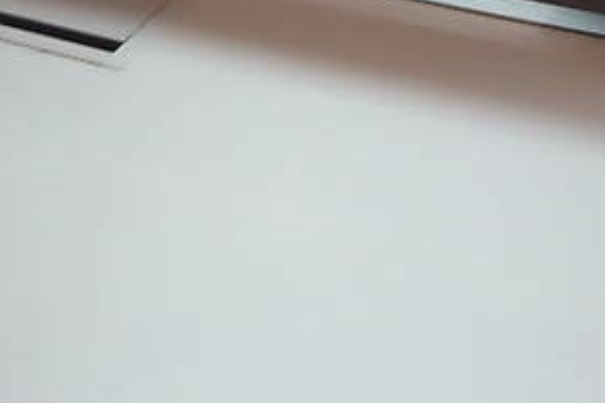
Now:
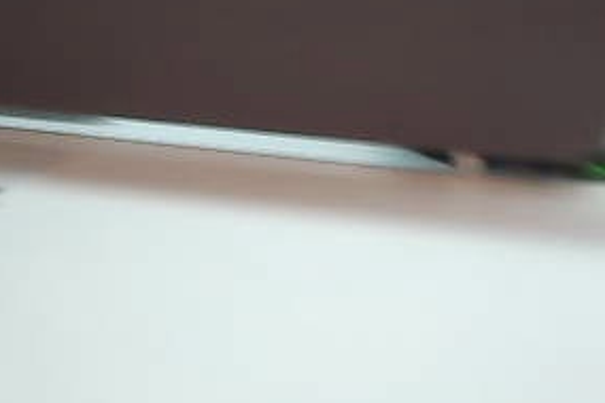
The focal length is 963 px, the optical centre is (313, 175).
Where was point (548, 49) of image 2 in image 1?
out of view
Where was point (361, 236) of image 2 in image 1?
[546, 156]
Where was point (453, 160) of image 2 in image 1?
out of view
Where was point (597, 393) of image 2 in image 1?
out of view
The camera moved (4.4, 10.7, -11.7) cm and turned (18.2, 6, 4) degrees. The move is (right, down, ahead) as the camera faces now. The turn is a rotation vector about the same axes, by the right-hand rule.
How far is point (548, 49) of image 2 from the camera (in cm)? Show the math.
Match in image 1: out of view, so can't triangulate
Depth ≈ 67.5 cm
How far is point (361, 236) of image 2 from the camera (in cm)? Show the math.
Match in image 1: (546, 156)
Lens distortion: small
Corrected for the turn = (546, 156) rotated by (-18.2, -6, -4) degrees = (457, 454)
Parallax in y = 454 - 236 = 218 px
Pixels from centre = 454 - 175 = 279 px
Depth = (focal length · move down - pixels from centre · move ahead) / parallax = (963 · 10.7 - 279 · (-11.7)) / 218 = (10304.1 - (-3264.3)) / 218 = 13568.4 / 218 = 62.2 cm
